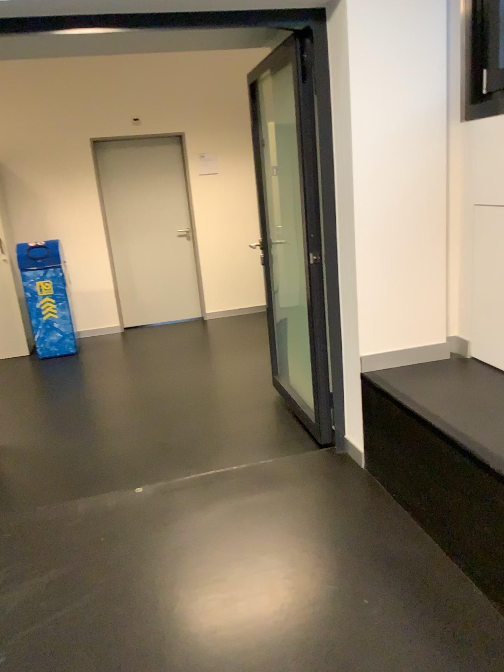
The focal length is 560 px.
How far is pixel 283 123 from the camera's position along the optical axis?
3102 mm

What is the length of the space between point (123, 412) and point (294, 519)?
5.94 ft

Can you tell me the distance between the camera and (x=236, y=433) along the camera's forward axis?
3.27 meters

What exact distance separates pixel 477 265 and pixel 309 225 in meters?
0.79

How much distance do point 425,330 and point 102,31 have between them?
186 centimetres

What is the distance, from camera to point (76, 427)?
141 inches

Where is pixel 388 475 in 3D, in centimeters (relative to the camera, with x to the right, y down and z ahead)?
(60, 63, 241)

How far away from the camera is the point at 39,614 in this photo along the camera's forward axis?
192 cm

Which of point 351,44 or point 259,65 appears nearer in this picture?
point 351,44

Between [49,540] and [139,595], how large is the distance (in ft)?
1.91

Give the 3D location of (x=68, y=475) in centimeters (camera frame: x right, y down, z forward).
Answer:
(-96, 77, 293)

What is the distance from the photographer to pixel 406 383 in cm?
238

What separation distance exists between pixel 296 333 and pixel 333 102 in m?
1.47

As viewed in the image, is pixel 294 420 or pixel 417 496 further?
pixel 294 420

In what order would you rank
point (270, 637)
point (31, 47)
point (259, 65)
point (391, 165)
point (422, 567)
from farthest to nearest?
point (259, 65)
point (31, 47)
point (391, 165)
point (422, 567)
point (270, 637)

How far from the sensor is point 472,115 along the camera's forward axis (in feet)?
7.96

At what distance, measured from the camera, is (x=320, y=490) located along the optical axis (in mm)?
2520

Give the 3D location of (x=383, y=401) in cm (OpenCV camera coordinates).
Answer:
(57, 31, 238)

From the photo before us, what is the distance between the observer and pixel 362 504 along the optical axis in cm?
238

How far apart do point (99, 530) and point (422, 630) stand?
1.35 metres

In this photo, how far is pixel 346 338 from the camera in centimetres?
262

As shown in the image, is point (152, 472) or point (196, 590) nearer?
point (196, 590)

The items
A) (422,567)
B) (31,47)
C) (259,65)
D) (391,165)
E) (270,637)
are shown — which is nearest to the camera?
(270,637)
